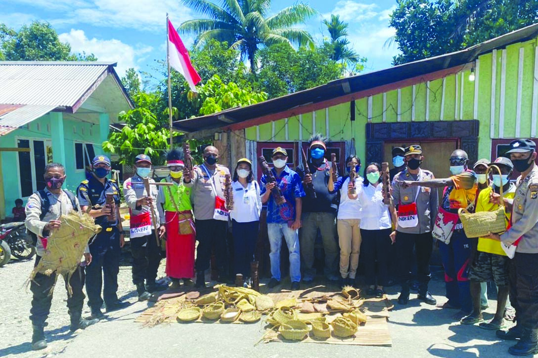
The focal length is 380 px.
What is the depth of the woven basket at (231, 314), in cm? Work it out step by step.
Endpoints: (220, 315), (239, 315)
Real span ≈ 22.0 cm
Span in pixels = 239 - 220 = 19 px
Distance from the camera = focal length · real span / span in pixels = 380 · 22.0 / 19 = 440.0 cm
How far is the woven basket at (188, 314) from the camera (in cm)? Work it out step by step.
Endpoints: (176, 316), (201, 313)
Real span ≈ 29.8 cm
Span in pixels = √((201 - 176)² + (316 - 313)²) = 25 px
Distance from the camera = focal length · real span / span in pixels = 380 · 29.8 / 25 = 453.0 cm
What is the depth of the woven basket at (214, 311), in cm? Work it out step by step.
Endpoints: (202, 309), (224, 309)
Real span ≈ 26.6 cm
Span in pixels = 224 - 202 = 22 px
Distance from the camera = focal length · real span / span in pixels = 380 · 26.6 / 22 = 459.5 cm
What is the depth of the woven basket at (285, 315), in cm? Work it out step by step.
Endpoints: (272, 318), (294, 311)
Real span ≈ 25.8 cm
Span in pixels = √((294 - 272)² + (318 - 311)²) = 23 px
Distance from the camera = focal length · real span / span in pixels = 380 · 25.8 / 23 = 426.3 cm
